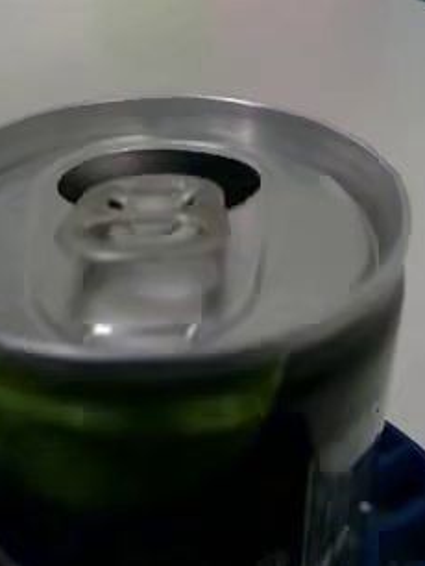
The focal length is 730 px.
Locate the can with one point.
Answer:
(152, 398)

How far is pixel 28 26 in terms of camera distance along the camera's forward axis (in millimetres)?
429

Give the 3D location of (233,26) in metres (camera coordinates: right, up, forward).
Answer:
(0.013, 0.148, 0.407)

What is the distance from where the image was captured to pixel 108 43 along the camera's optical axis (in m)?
0.397

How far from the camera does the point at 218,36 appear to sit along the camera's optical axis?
39.8 centimetres

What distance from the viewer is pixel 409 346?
204 mm

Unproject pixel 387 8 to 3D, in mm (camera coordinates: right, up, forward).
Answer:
(103, 162, 417)

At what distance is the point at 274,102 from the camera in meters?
0.326

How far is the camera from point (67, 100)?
0.340 metres

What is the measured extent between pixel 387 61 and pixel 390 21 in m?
0.060

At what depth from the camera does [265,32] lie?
1.299 ft

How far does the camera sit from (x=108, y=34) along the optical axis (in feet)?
1.338
